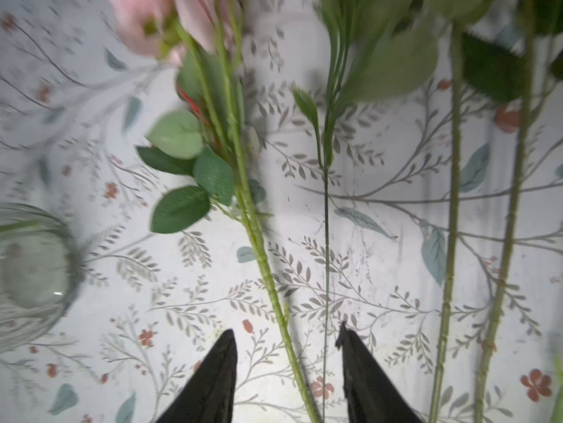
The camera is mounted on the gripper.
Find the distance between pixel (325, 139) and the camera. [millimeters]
160

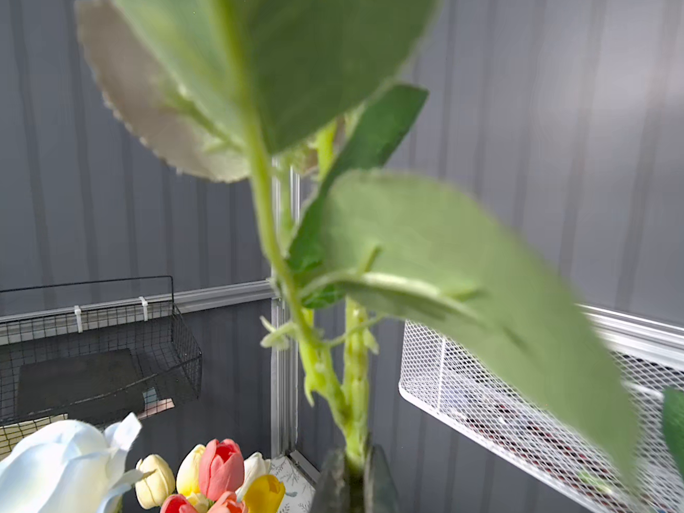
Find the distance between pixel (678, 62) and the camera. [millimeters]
289

